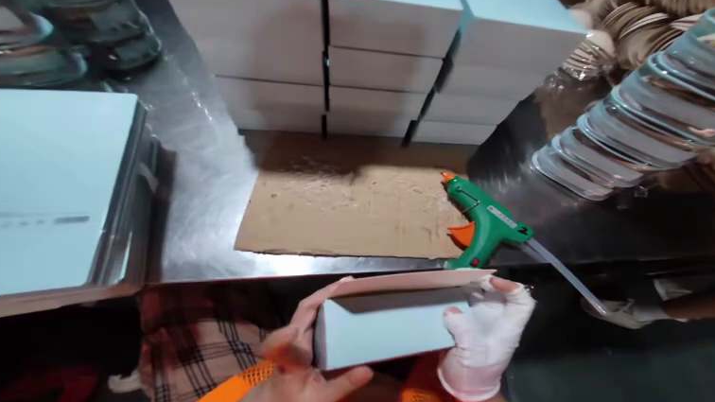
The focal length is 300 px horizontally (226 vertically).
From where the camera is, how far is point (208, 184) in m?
0.464

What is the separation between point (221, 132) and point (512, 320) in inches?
21.35

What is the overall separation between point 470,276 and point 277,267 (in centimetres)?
24.0

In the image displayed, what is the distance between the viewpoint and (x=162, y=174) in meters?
0.479

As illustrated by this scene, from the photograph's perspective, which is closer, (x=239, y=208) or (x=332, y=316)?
(x=332, y=316)

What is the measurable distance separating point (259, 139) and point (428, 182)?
29.8 centimetres

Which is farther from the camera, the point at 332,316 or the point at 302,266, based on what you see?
the point at 302,266

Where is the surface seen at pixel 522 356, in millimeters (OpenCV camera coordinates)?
(654, 818, 1117)

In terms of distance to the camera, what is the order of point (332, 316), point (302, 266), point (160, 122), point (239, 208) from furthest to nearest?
point (160, 122)
point (239, 208)
point (302, 266)
point (332, 316)

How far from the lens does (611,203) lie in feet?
1.623

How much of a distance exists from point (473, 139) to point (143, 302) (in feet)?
2.095

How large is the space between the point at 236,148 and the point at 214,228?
181 mm

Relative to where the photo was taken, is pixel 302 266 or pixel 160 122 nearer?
pixel 302 266

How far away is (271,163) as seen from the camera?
0.486m

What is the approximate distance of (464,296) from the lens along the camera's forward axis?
290 mm

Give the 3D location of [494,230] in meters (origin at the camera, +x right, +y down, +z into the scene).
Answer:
(0.196, 0.056, 0.408)

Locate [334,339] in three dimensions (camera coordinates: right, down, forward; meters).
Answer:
(-0.017, 0.144, 0.239)

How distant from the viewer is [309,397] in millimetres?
249

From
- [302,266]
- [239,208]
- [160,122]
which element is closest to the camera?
[302,266]

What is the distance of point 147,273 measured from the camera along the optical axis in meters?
0.393

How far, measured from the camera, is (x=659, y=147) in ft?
1.215

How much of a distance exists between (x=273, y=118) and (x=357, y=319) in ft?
1.337

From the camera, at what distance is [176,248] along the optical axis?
16.17 inches
